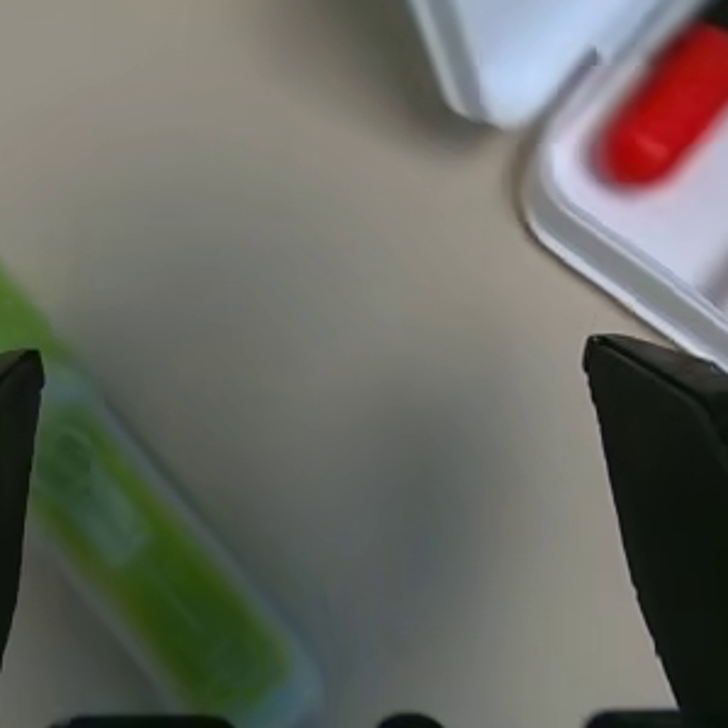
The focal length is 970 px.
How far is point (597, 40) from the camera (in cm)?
19.1
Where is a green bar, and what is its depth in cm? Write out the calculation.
Pixel: (113, 507)
Edge pixels: (49, 541), (153, 461)
Apparent span = sqrt((153 - 49)^2 + (541 - 461)^2) = 131 px
Physical span ≈ 2.4 cm
Depth = focal length * physical span / apparent span = 970 * 2.4 / 131 = 17.8 cm
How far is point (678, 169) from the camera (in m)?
0.190
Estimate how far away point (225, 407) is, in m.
0.188
